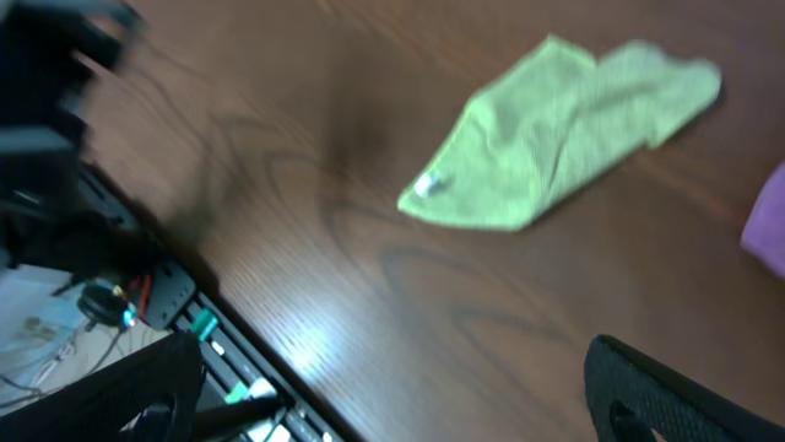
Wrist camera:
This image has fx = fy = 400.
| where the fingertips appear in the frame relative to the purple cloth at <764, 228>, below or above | below |
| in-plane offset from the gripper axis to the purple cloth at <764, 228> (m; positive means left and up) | (-0.32, -0.08) |
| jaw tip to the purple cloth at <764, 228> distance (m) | 0.41 |
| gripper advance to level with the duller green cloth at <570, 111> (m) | 0.33 |
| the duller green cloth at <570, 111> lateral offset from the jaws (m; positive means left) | -0.18 |
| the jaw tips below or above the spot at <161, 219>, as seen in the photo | below |
